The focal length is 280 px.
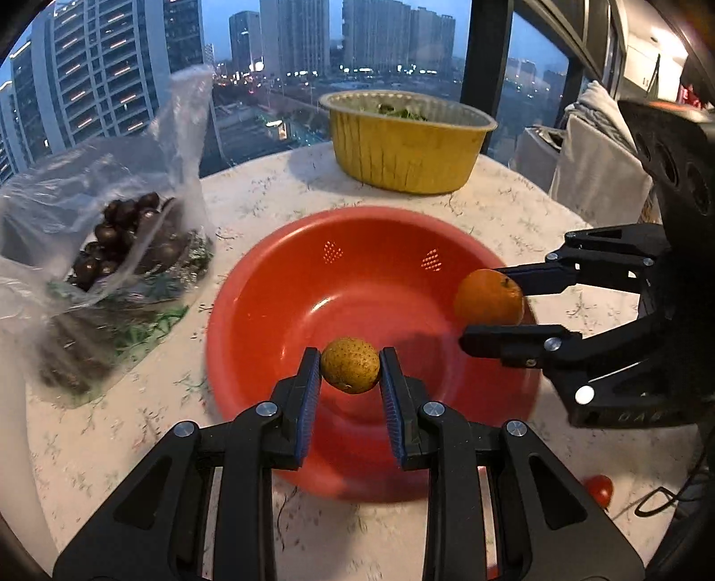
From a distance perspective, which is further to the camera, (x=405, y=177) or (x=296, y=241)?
(x=405, y=177)

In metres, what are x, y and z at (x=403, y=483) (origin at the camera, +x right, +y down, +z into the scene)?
(0.023, 0.083, 0.093)

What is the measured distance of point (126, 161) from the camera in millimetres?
182

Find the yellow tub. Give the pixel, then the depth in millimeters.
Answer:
(403, 148), 277 millimeters

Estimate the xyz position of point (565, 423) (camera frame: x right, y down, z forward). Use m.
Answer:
(0.171, 0.107, 0.147)

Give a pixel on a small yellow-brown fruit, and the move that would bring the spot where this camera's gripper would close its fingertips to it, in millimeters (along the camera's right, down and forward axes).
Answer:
(350,364), offset (1, -3, -19)

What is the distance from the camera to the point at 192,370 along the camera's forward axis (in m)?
0.178

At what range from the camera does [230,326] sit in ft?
0.471

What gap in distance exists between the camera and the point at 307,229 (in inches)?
7.71

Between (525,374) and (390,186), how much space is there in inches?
10.52

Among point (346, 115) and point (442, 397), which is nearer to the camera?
point (442, 397)

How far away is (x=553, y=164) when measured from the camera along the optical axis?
2.173 ft

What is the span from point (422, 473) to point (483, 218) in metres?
0.295

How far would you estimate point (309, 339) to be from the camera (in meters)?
0.198

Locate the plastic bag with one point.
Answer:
[88, 214]

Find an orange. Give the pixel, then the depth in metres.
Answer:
(488, 297), 0.131 metres

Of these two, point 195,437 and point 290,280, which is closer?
point 195,437

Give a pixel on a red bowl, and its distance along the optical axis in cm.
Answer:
(358, 286), 22.4 cm

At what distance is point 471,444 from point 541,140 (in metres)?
1.061

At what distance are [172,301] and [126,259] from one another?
0.055 metres

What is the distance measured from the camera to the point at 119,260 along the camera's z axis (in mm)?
152

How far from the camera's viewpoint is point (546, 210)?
328 millimetres
